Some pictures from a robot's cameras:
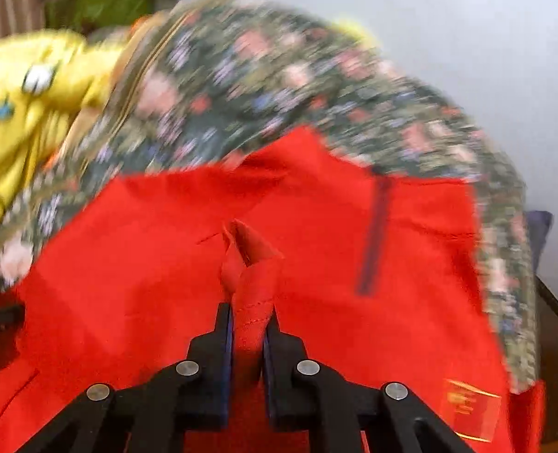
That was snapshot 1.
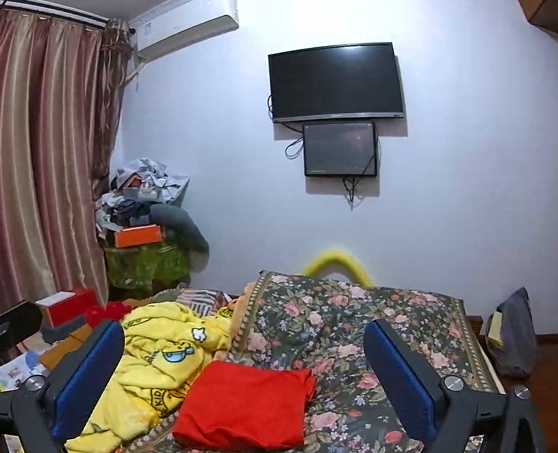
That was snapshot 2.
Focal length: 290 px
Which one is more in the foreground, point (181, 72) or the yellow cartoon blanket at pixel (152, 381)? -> the yellow cartoon blanket at pixel (152, 381)
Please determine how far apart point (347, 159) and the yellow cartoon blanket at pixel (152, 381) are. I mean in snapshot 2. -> 1.284 m
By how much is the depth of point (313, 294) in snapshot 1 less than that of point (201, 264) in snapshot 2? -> 1.697 m
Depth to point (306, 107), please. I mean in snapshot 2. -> 1.430 m
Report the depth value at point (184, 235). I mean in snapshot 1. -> 0.243 m
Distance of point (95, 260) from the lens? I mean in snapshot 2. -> 1.543 m
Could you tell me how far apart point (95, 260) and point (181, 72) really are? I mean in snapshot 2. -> 1.404 m
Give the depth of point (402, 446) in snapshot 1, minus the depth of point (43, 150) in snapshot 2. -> -1.227 m
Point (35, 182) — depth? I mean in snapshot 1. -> 0.230 m
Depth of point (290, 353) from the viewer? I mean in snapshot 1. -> 0.084 m
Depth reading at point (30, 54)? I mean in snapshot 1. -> 0.213 m
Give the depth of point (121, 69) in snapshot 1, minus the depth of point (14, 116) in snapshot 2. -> -0.762 m
